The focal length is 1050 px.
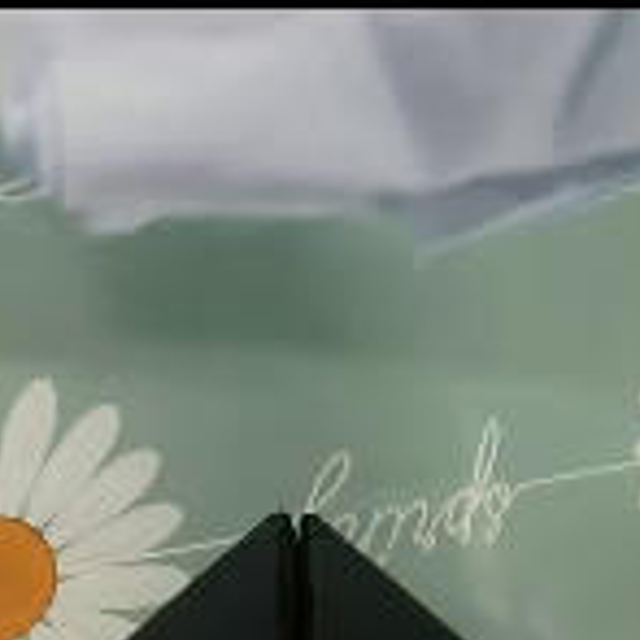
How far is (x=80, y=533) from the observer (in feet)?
1.01

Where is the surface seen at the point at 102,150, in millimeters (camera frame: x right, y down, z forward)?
(-65, -51, 317)

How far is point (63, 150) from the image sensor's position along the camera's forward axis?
1.023 feet

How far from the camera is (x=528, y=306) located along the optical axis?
1.290 ft

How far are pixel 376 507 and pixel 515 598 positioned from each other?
72 millimetres

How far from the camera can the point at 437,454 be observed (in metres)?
0.37

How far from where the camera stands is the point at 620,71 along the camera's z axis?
0.42 m

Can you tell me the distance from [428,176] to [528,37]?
0.231 ft

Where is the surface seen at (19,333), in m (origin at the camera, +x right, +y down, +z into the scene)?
(-0.087, 0.004, 0.303)

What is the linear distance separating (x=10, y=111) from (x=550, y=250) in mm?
203

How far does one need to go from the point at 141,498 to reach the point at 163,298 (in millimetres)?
62

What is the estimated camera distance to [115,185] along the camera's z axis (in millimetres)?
319

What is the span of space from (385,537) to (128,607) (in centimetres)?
9.4

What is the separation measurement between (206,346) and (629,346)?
0.590 feet

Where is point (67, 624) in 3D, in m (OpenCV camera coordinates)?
(-0.075, 0.090, 0.305)

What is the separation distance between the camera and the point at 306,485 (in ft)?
1.13

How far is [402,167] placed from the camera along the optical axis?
0.37m

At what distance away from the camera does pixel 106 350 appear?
31.5 cm
